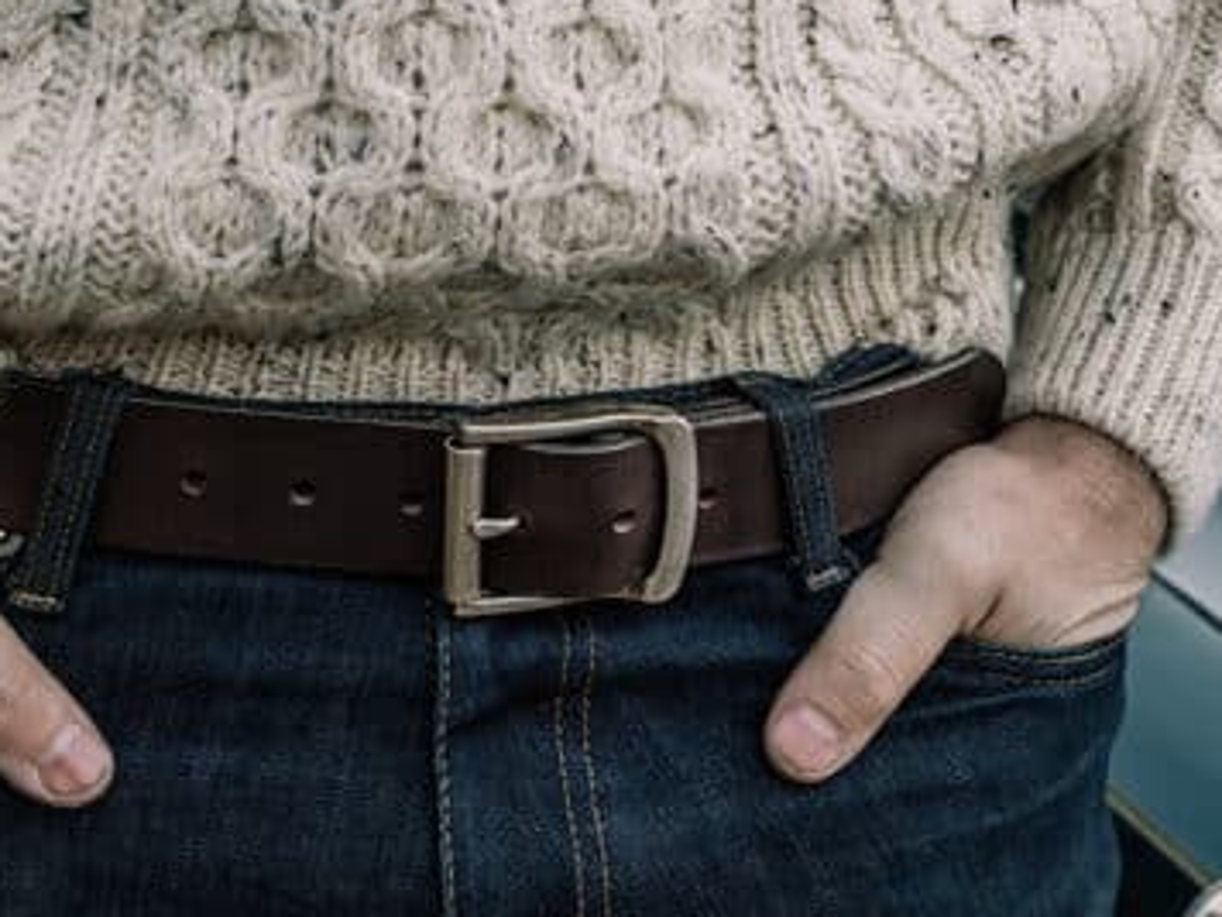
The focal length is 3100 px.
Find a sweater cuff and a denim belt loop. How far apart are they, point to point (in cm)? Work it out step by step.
Sweater cuff: pixel (1151, 352), depth ≈ 94.2 cm
Denim belt loop: pixel (815, 458), depth ≈ 89.0 cm
Gap across the image ≈ 11.3 cm
Depth gap = 94.2 - 89.0 = 5.2 cm
Total distance = sqrt(gap across the image^2 + depth gap^2) = sqrt(11.3^2 + 5.2^2) = 12.4 cm
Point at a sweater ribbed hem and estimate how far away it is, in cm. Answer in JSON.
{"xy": [434, 362], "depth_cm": 87.3}
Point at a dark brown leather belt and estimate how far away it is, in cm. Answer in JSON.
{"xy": [471, 485], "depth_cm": 85.7}
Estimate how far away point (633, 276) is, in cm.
85.6
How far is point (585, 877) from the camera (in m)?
0.862
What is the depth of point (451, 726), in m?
0.864
